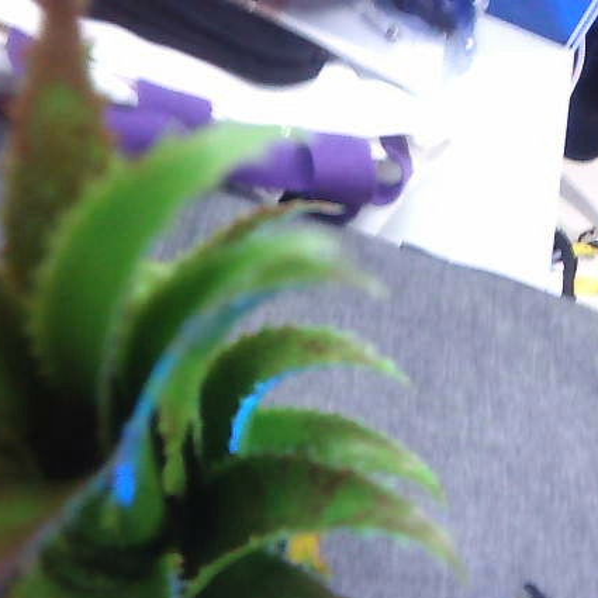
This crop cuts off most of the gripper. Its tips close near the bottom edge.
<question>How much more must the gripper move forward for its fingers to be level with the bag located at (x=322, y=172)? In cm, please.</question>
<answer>About 25.3 cm</answer>
